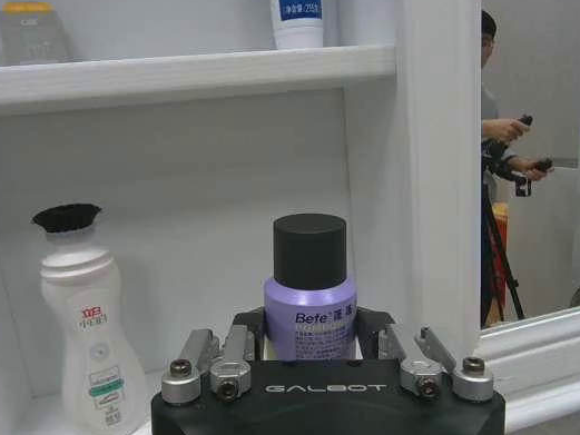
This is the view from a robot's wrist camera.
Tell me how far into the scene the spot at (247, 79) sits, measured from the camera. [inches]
9.3
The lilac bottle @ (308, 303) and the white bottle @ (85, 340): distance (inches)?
6.0
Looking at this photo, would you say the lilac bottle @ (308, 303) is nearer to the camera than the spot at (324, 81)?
yes
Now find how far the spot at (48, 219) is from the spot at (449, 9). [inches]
9.7
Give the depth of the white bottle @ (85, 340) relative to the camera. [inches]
10.0
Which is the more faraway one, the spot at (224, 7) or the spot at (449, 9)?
spot at (224, 7)
